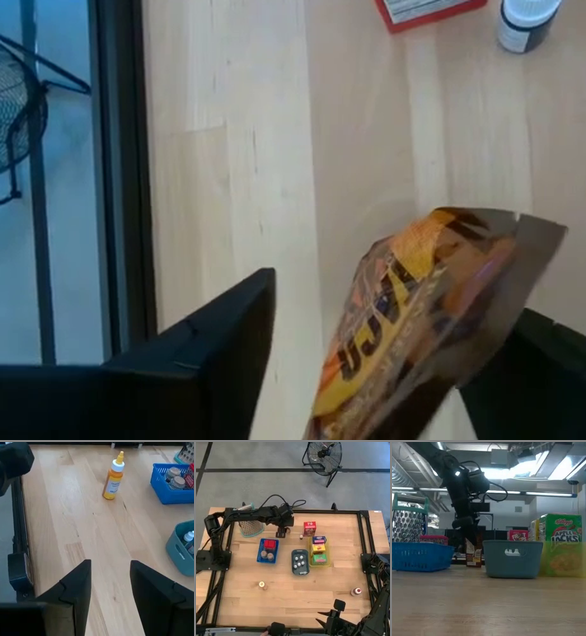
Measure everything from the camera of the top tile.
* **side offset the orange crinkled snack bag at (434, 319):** Right: 0.011 meters.
